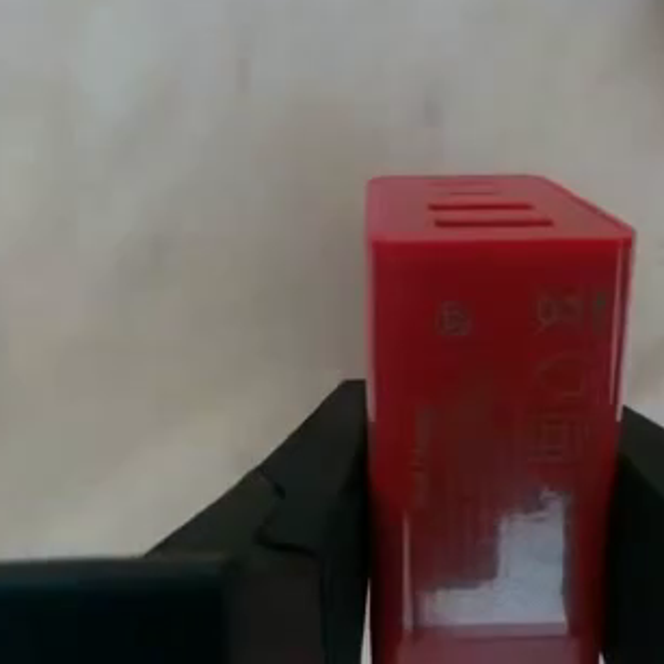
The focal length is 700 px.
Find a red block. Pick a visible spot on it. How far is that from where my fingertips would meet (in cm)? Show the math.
Where the fingertips would meet: pixel (460, 404), depth ≈ 11.0 cm
Red block: pixel (498, 254), depth ≈ 6.6 cm
Forward = object depth - fingertip depth = 6.6 - 11.0 = -4.4 cm
Right of the fingertips ≈ 0.0 cm
Down from the fingertips ≈ -2.2 cm
Distance = √(forward² + right² + down²) = √((-4.4)² + 0.0² + (-2.2)²) = 4.9 cm
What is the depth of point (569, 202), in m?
0.084
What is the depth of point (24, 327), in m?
0.128
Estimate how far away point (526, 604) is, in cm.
7.5
